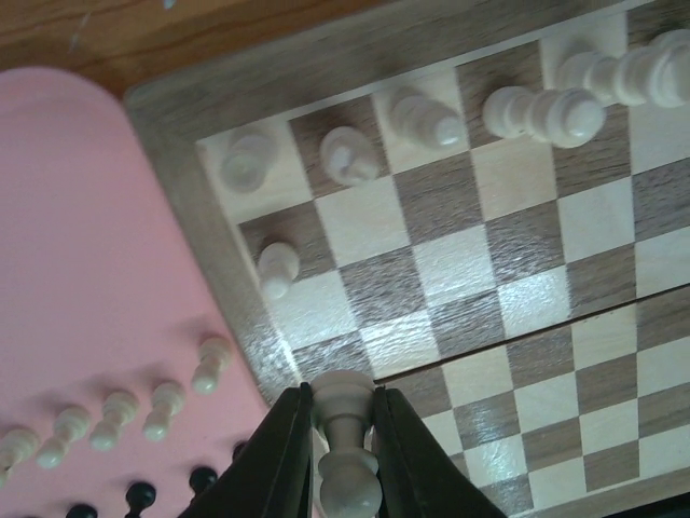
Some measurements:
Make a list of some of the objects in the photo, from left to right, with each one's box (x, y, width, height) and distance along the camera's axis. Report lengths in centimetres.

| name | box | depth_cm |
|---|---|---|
| pink tray | [0, 68, 265, 450] | 18.7 |
| black chess pawn | [125, 482, 31, 36] | 22.7 |
| wooden chessboard | [128, 0, 562, 518] | 15.9 |
| black chess pawn | [189, 466, 29, 34] | 22.9 |
| white chess rook | [556, 29, 134, 79] | 10.9 |

